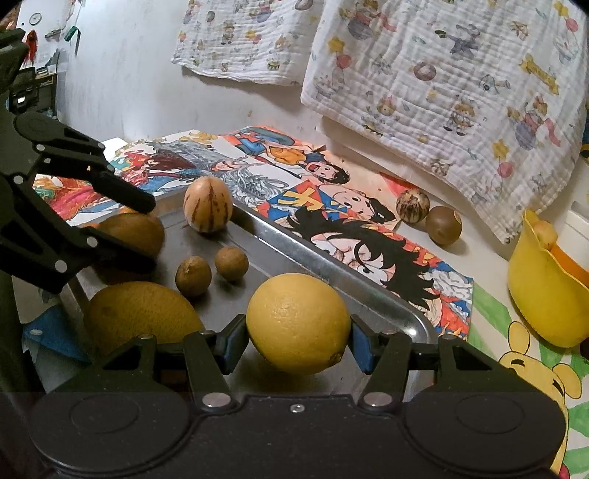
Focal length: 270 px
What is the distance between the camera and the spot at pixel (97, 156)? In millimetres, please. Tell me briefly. Maybe 164 mm.
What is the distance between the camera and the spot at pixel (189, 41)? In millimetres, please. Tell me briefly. Maybe 559 mm.
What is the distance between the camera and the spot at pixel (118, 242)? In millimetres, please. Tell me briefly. Maybe 139 mm.
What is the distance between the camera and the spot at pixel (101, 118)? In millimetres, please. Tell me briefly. Maybe 1142 mm.
